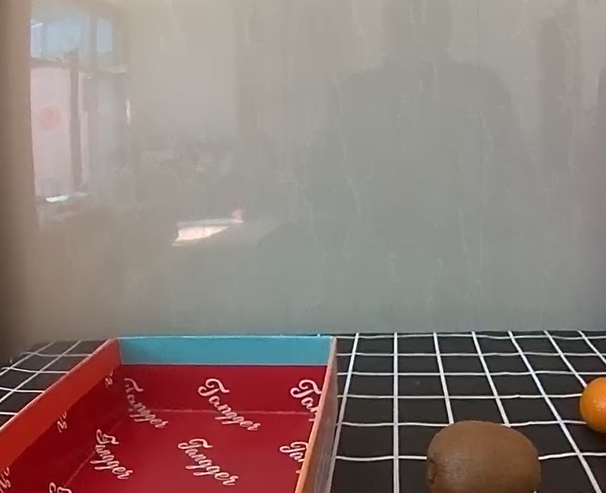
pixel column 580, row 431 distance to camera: 32.7 cm
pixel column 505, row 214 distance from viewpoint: 56.2 cm
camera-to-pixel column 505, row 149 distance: 55.4 cm
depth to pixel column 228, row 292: 61.7 cm
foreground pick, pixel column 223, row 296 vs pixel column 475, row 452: Pixel column 475, row 452
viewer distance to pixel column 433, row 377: 43.9 cm
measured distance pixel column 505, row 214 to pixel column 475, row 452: 36.6 cm
